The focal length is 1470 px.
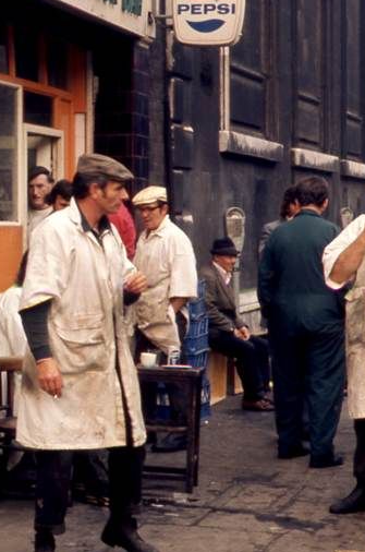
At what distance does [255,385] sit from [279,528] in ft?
16.4

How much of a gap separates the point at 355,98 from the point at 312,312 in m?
13.9

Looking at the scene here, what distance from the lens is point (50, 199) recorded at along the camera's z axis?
9.15 metres

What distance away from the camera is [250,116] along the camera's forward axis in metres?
16.6

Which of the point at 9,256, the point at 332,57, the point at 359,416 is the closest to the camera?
the point at 359,416

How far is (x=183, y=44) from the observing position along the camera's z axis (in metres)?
12.6

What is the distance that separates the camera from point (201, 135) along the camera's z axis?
46.8ft

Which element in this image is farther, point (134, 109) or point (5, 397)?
point (134, 109)

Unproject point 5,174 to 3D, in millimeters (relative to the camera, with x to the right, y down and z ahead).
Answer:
(-1234, -712, 10246)

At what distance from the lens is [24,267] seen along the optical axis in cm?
810

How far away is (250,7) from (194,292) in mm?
7629

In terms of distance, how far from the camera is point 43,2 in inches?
396

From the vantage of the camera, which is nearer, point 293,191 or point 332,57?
point 293,191

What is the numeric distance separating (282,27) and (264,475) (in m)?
9.26

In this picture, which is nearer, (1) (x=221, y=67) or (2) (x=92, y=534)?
(2) (x=92, y=534)

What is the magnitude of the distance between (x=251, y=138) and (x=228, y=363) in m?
2.98

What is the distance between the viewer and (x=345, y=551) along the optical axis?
7.26 meters

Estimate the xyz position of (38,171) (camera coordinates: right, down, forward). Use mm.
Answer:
(-981, -709, 9993)

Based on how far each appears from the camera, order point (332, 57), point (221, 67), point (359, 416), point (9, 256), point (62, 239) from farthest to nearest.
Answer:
point (332, 57) > point (221, 67) > point (9, 256) > point (359, 416) > point (62, 239)

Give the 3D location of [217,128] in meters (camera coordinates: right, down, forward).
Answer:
(0.36, -1.50, 14.90)

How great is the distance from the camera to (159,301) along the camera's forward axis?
393 inches

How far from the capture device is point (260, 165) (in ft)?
54.9

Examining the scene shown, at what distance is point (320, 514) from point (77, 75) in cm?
479
